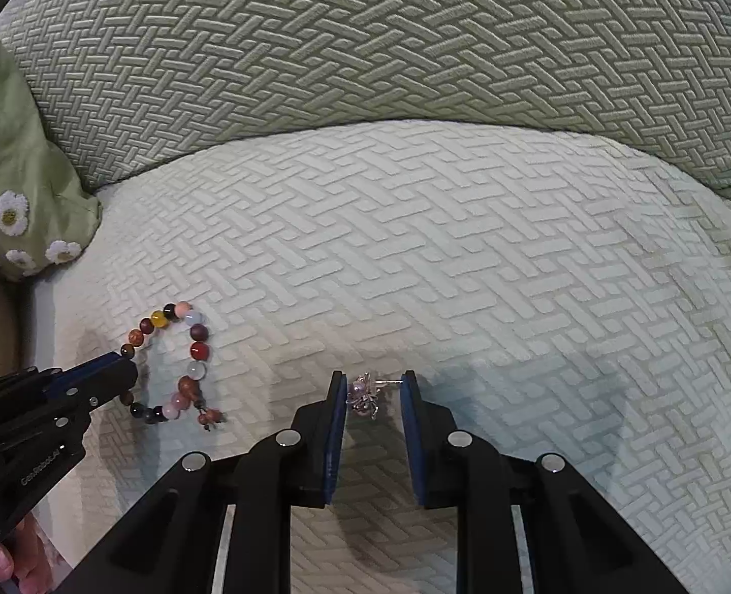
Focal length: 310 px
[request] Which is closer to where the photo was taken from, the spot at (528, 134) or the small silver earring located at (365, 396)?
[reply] the small silver earring located at (365, 396)
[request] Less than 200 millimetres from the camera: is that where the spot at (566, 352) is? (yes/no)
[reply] yes
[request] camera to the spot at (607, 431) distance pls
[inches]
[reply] 3.8 inches
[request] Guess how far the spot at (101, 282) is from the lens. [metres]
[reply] 0.189 metres
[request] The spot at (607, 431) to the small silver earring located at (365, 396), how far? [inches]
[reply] 4.1 inches
